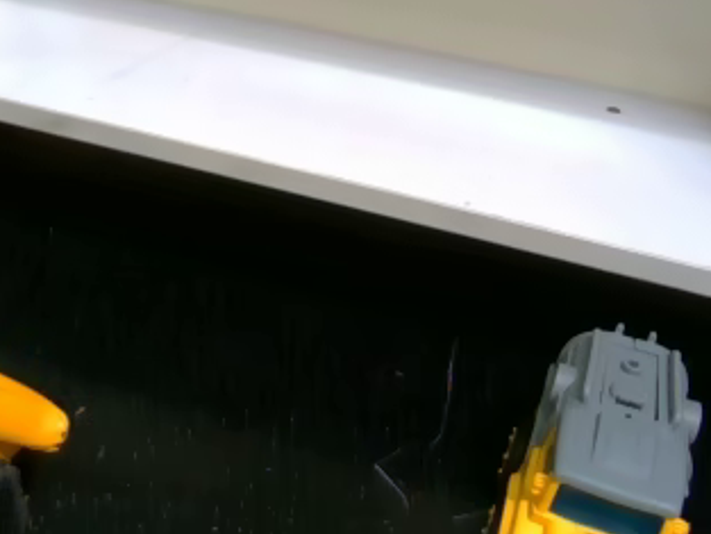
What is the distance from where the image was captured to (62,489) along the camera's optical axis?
274 mm

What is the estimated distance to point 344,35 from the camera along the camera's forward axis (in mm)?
490

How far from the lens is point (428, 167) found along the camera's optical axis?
1.102ft

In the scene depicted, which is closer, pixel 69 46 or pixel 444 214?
pixel 444 214

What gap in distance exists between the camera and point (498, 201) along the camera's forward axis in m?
0.317

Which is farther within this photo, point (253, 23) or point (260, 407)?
point (253, 23)

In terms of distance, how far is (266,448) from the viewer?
1.006 feet

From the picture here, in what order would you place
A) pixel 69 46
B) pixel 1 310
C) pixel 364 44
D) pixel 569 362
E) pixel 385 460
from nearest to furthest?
pixel 569 362 < pixel 385 460 < pixel 1 310 < pixel 69 46 < pixel 364 44

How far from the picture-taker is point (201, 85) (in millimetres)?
387

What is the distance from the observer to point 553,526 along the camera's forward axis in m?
0.234

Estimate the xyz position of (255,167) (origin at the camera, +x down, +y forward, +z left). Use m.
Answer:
(-0.044, 0.325, 0.044)

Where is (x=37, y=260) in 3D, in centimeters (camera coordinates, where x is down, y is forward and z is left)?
(-0.4, 40.6, 17.8)

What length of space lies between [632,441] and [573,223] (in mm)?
104

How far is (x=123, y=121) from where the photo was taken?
0.340 m

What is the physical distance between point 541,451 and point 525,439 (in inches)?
3.26

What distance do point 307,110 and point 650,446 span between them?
0.231m

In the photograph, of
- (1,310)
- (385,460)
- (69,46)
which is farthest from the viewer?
(69,46)

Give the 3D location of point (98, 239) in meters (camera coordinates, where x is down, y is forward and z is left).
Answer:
(-0.016, 0.431, 0.152)

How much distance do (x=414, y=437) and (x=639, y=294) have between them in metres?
0.199

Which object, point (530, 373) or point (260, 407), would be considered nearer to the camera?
point (260, 407)

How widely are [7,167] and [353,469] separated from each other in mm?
343

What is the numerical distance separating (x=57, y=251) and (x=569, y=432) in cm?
30.5

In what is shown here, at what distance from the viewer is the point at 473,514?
0.291 m
